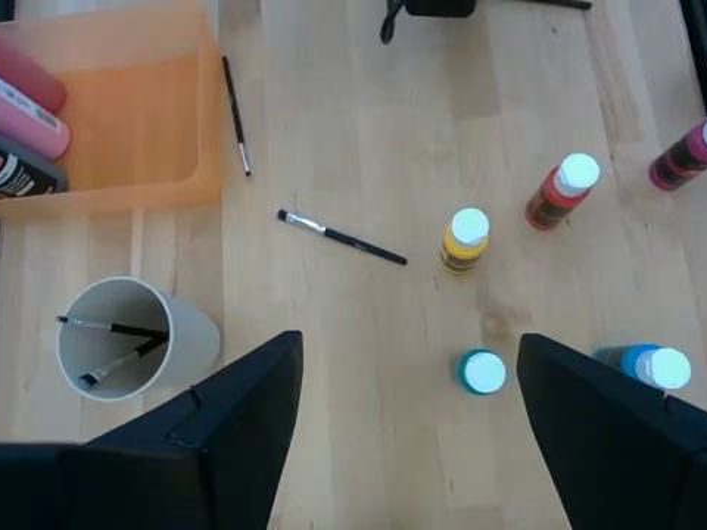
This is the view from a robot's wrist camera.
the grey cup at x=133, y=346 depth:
15.0 inches
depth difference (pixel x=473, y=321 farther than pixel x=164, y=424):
14.2 inches
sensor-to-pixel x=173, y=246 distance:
18.6 inches
